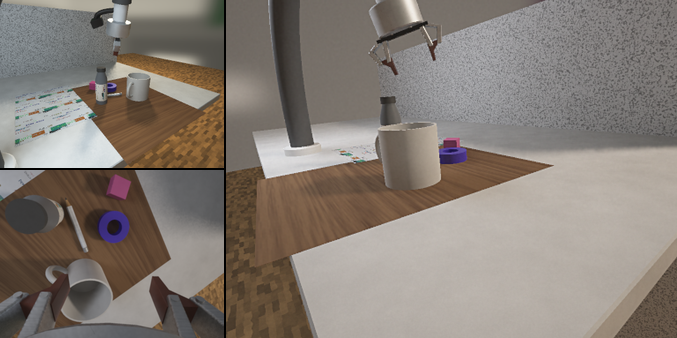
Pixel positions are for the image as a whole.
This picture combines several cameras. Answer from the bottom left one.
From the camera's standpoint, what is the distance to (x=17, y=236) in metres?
0.224

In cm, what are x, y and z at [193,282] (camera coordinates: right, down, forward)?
(26.8, 9.5, 40.3)

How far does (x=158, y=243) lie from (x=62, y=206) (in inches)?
9.26

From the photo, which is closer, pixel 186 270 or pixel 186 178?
pixel 186 178

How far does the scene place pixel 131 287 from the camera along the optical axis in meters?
0.338

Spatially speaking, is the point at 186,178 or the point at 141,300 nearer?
the point at 186,178

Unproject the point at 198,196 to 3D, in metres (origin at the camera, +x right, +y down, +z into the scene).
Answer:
(0.211, -0.139, 0.299)

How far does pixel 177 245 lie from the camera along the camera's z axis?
33.3cm

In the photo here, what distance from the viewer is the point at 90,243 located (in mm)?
265

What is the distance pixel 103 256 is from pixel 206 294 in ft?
6.875

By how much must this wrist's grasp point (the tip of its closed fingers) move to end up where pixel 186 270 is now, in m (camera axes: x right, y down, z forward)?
(0.229, 0.027, 0.275)

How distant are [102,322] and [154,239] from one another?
10.75 inches

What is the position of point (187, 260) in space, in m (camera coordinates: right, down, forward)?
(0.222, 0.019, 0.361)

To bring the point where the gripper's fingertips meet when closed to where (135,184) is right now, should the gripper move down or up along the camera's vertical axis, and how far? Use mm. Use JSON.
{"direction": "up", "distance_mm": 166}

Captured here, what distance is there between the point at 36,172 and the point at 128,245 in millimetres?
218

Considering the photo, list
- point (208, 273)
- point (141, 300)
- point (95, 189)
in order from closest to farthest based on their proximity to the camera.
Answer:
point (95, 189)
point (141, 300)
point (208, 273)

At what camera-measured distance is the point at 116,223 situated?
0.265 metres

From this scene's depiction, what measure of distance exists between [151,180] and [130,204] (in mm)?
64

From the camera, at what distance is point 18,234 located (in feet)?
0.732

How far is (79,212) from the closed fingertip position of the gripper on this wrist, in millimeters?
184

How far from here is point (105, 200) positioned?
0.800 feet

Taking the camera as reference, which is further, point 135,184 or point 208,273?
point 208,273

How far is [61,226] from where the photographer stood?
0.781ft

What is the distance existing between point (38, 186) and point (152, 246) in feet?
0.877

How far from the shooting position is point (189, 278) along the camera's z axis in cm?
39.0

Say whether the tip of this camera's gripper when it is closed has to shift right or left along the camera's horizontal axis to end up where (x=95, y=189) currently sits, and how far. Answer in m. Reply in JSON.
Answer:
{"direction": "left", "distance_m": 0.031}

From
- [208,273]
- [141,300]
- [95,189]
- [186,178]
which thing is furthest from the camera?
[208,273]
